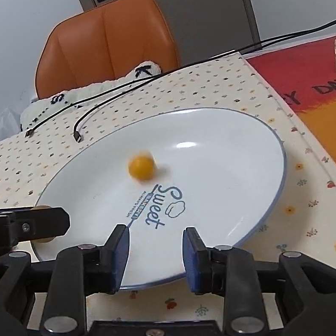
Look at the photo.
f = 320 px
- width (the small orange fruit at column 140, row 165): 1.0 inches
- camera range to the small orange fruit at column 140, row 165: 11.3 inches
